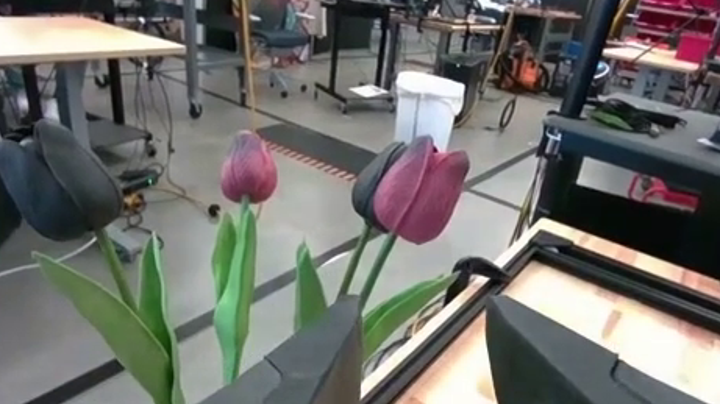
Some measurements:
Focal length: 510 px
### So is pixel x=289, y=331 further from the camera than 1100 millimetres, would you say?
yes

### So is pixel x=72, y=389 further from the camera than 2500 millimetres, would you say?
no

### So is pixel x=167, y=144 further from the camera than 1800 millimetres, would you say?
yes

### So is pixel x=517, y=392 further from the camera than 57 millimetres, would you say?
yes

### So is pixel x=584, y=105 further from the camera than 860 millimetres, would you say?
yes

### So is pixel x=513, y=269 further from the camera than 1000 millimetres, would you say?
no

